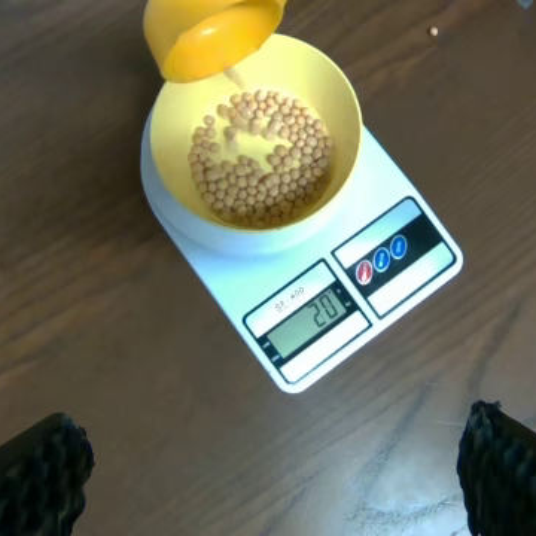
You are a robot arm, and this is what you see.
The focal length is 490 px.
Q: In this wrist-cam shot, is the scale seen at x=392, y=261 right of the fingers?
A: Yes.
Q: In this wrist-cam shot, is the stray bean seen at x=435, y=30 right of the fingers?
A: Yes.
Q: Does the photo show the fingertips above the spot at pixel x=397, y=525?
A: Yes.
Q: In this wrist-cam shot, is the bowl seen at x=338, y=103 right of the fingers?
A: Yes.
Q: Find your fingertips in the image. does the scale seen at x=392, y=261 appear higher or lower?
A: Higher.
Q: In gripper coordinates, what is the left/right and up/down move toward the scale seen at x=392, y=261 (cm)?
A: Right by 7.9 cm, down by 6.5 cm.
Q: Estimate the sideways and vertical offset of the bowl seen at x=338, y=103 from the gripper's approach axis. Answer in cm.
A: Right by 3.8 cm, up by 3.4 cm.
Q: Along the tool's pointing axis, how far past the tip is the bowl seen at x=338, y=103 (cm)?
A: Roughly 22.8 cm.
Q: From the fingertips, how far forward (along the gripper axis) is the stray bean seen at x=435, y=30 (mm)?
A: Roughly 340 mm.
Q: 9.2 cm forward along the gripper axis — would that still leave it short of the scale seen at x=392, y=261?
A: Yes.
